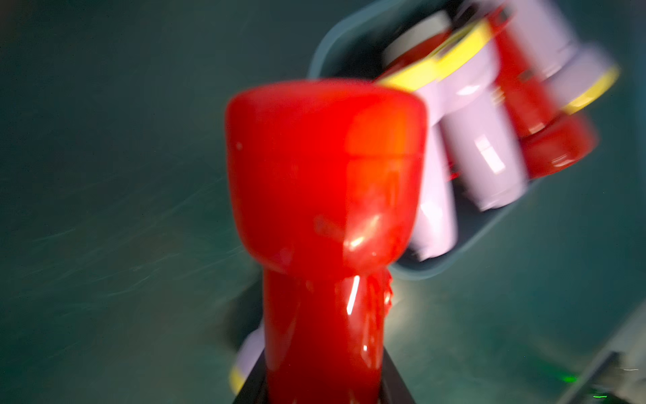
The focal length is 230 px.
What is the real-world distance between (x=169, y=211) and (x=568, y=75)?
0.319m

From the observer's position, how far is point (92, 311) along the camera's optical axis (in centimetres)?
15.8

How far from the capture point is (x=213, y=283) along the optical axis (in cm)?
17.9

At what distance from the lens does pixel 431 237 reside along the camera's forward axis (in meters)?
0.163

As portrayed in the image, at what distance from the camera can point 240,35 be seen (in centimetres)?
17.5

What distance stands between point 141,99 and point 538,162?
30.1 cm

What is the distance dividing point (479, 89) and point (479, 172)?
0.175 feet

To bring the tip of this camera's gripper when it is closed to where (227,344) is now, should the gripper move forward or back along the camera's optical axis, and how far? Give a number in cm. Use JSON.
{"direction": "forward", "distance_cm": 9.0}

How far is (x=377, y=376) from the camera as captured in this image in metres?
0.062

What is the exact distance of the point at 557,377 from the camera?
0.360m

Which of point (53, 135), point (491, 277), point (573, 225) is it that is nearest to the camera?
point (53, 135)

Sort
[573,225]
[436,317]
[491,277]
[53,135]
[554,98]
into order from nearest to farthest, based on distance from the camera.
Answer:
[53,135] → [554,98] → [436,317] → [491,277] → [573,225]

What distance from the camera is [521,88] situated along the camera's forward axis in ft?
0.546

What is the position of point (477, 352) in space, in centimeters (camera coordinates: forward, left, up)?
(28.9, -20.4, -16.9)

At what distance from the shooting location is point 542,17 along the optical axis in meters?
0.164

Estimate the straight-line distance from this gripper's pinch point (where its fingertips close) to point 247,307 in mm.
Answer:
115

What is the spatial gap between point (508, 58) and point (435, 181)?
103 millimetres

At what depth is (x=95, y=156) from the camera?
0.155 m

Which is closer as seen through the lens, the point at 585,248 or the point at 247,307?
the point at 247,307

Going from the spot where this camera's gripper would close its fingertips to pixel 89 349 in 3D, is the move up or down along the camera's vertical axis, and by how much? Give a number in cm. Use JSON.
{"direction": "down", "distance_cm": 4.1}

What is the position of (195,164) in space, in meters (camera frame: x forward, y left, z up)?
(0.173, 0.095, 0.034)

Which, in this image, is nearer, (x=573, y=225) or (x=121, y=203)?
(x=121, y=203)

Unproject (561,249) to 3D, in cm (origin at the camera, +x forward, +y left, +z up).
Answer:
(32.3, -34.9, -5.0)

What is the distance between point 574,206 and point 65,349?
0.574 metres

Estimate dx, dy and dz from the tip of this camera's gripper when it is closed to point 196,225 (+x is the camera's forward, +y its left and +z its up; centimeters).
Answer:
(8.2, 9.6, 4.0)

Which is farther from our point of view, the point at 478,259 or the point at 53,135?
the point at 478,259

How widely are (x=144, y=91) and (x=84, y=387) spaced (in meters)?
0.202
